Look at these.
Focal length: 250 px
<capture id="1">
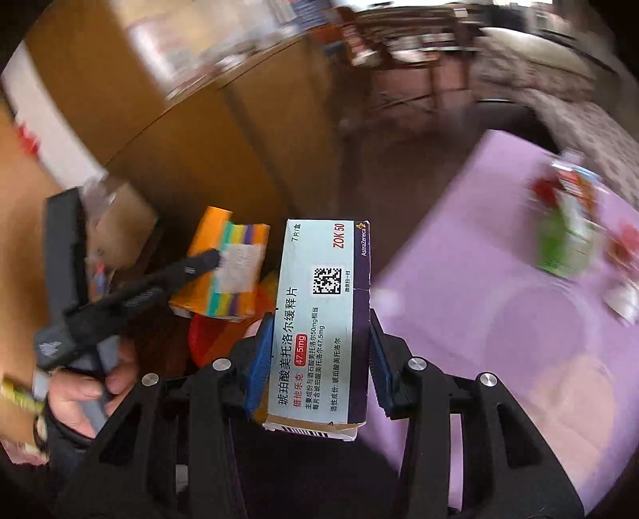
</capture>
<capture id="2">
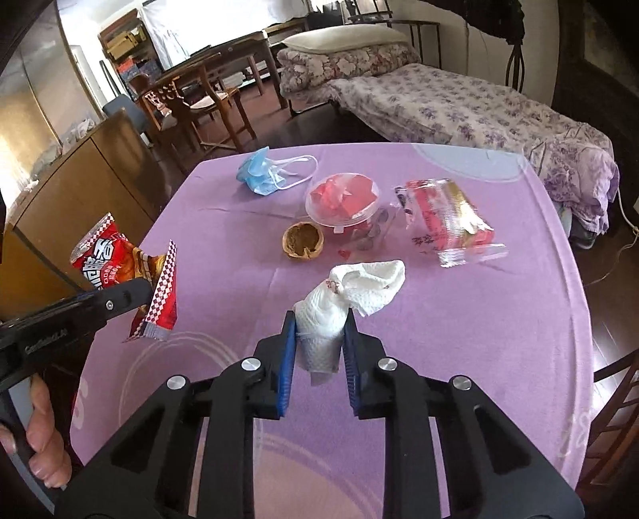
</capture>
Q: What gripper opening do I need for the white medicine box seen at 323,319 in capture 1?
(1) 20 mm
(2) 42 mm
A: 2
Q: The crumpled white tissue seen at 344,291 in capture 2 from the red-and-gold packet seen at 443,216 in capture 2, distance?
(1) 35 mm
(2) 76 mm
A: 2
